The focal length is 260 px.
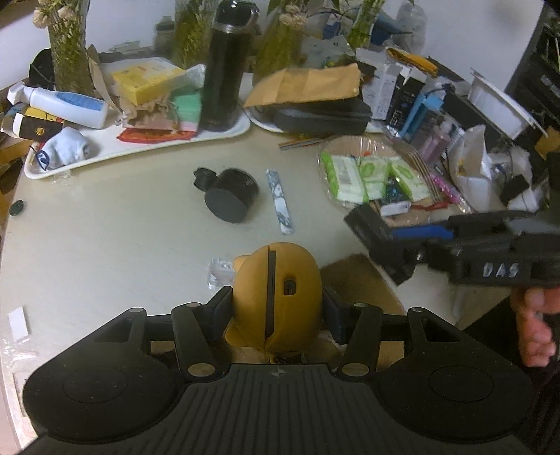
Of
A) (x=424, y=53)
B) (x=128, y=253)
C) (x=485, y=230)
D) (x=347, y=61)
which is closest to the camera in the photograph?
(x=485, y=230)

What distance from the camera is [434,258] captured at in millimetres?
144

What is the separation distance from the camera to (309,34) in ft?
2.865

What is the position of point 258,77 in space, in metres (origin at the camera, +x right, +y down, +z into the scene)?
(-0.048, -0.385, 0.561)

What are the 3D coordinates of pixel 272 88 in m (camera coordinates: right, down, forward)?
(-0.009, -0.251, 0.402)

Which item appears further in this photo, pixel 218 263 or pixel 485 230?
pixel 218 263

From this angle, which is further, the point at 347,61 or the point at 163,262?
the point at 347,61

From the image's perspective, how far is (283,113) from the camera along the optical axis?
1.368ft

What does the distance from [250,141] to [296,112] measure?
9.8cm

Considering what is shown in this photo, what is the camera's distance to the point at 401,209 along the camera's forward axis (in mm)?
379

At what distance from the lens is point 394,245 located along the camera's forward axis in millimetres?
169

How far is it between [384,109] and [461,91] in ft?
1.092

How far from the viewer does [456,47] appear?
80.7 cm

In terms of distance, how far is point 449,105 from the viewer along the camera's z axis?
1.788ft

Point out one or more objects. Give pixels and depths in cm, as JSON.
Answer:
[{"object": "tabletop", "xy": [105, 238], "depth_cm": 27.1}, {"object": "round yellow-brown case", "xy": [278, 298], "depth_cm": 12.8}]

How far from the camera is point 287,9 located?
32.8 centimetres

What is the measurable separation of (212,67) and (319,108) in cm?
19.7

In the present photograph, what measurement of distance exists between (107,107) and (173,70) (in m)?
0.147
